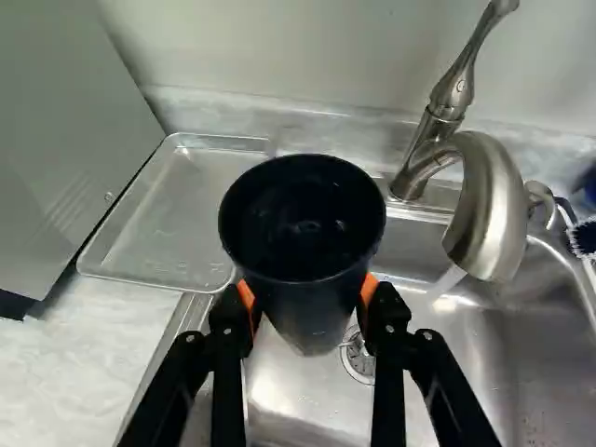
Estimate the camera's range to point column 514, row 49. No need to be exact.

29 cm

What's the additional depth of point column 163, row 80 compared with point column 73, row 263? No need to be exact.

9 cm

Distance from point column 514, row 49 to point column 163, row 80? No need to be exact.

58 cm

Any idea how far point column 192, row 14 is from point column 525, row 102? No need to be exact.

54 cm

Point column 292, row 131: less than 90 cm from camera? Yes or no?

Yes

